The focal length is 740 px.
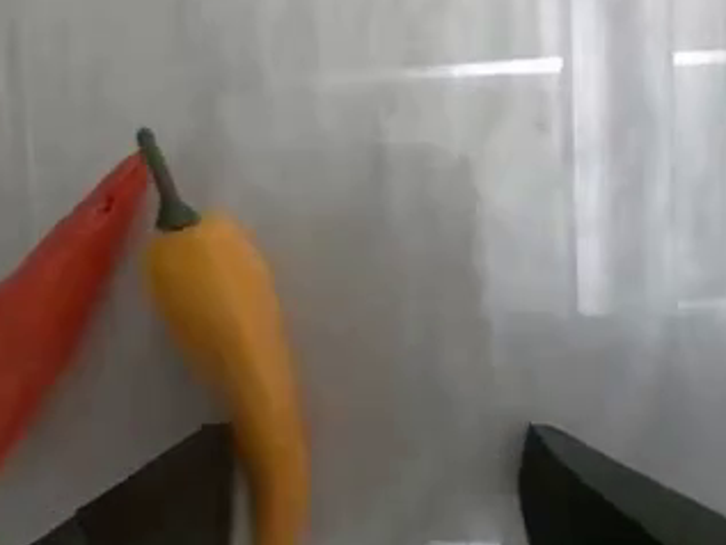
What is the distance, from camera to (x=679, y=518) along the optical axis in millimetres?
77

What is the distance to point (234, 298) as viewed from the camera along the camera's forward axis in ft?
0.303

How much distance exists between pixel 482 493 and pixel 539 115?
52 mm

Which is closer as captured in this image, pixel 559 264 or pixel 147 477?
pixel 147 477

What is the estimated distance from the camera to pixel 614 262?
103mm

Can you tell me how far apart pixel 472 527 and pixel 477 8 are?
7.1 centimetres

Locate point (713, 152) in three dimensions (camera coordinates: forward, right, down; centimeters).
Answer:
(10.3, 4.6, -1.6)

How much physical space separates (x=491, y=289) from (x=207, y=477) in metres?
0.045

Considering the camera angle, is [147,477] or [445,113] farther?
[445,113]

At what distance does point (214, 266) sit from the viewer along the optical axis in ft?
0.301

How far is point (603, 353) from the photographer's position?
10.4 cm

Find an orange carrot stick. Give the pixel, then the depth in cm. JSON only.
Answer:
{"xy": [14, 344], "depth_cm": 9.2}

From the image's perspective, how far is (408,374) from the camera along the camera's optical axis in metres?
0.104

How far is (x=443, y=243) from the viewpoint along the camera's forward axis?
10.3cm

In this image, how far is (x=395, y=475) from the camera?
0.104 meters

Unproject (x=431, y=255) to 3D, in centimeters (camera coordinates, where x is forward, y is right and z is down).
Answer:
(10.3, 0.9, -0.2)

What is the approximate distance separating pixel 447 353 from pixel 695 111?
0.046m
